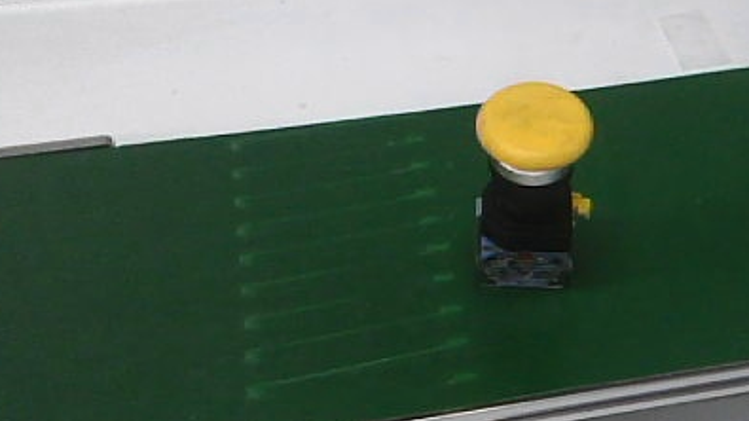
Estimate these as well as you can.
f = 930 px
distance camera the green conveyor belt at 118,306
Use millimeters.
346 mm

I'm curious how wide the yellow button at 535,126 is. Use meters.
0.037 m

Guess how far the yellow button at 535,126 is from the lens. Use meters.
0.296 m

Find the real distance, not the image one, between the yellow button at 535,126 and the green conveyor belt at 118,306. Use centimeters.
17.0 cm

